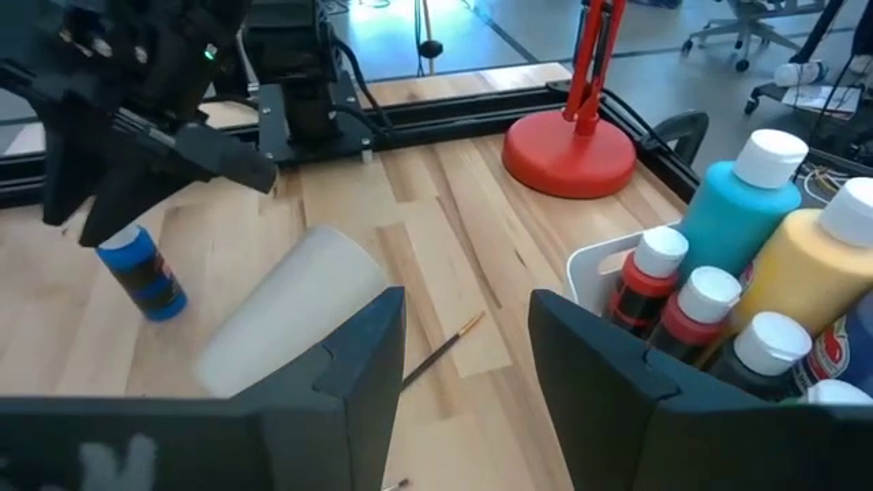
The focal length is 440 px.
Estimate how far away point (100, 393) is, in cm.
30.7
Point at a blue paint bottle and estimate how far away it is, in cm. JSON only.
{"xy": [143, 274], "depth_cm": 31.8}
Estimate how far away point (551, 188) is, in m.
0.463
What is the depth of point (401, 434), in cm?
28.9
